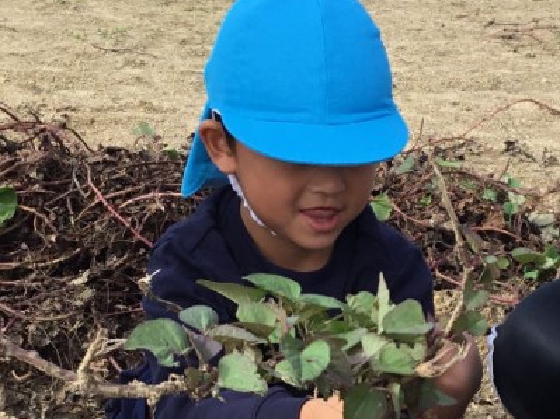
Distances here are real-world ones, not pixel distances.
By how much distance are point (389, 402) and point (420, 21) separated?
4.47m

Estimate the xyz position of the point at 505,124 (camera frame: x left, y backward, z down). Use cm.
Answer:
(-78, -386, -30)

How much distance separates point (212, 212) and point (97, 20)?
366 centimetres

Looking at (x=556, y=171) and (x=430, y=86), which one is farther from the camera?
(x=430, y=86)

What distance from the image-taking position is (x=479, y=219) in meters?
2.94

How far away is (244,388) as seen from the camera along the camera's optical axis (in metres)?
1.18

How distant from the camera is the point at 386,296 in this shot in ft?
4.17

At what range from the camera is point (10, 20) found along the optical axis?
16.7 feet

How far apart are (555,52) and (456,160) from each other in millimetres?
1811

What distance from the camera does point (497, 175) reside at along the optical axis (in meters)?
3.29

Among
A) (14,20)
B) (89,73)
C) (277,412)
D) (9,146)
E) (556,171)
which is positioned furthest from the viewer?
(14,20)

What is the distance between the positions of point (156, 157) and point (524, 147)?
1.32 metres

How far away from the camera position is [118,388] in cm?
122

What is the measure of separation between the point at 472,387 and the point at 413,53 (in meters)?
3.31

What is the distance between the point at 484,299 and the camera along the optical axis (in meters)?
1.28

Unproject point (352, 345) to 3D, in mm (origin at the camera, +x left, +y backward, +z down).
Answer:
(-80, -1234, 149)

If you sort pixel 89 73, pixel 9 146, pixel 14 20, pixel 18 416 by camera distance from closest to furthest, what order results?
pixel 18 416 → pixel 9 146 → pixel 89 73 → pixel 14 20

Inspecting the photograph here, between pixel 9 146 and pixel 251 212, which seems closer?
pixel 251 212

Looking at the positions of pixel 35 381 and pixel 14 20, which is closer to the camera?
pixel 35 381

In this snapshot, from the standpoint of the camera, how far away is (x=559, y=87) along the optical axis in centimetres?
436

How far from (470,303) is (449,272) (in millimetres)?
1490

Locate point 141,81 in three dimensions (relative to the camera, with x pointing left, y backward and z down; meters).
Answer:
(0.52, -4.26, -0.48)

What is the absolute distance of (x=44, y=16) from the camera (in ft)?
17.3
